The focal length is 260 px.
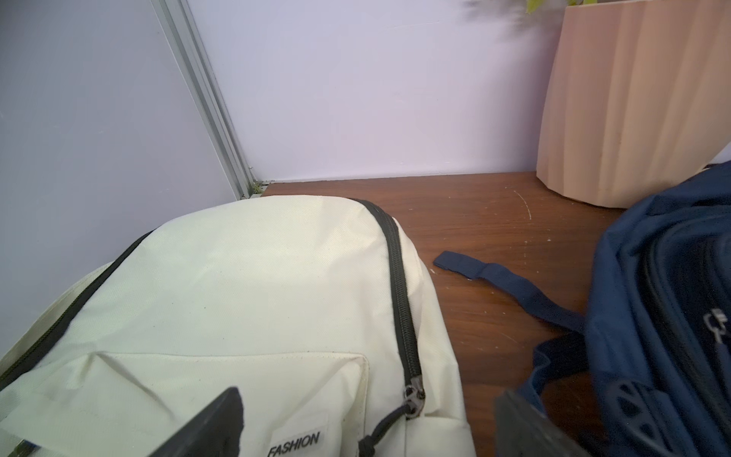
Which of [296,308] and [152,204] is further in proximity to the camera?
[152,204]

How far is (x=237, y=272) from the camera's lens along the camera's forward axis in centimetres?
25.6

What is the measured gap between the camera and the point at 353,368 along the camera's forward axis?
0.583ft

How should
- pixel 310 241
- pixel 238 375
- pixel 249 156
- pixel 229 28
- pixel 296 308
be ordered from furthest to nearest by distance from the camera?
pixel 249 156
pixel 229 28
pixel 310 241
pixel 296 308
pixel 238 375

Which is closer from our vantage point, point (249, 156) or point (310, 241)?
point (310, 241)

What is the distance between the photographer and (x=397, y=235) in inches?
10.12

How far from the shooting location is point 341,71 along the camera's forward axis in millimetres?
438

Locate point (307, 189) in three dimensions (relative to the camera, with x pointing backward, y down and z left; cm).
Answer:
(-50.9, -7.9, 11.3)

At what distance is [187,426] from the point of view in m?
0.08

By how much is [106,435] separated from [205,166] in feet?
1.30

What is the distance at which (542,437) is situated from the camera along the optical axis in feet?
0.21

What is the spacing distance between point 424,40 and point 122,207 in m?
0.48

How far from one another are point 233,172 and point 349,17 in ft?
1.08

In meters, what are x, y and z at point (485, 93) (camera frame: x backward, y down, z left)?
(-0.439, -0.222, -0.207)

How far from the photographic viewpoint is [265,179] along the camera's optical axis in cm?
56.9

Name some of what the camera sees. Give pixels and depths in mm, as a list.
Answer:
- cream backpack (237, 277): 251 mm

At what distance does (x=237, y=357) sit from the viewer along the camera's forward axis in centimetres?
19.0

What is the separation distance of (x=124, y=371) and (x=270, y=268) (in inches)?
4.79
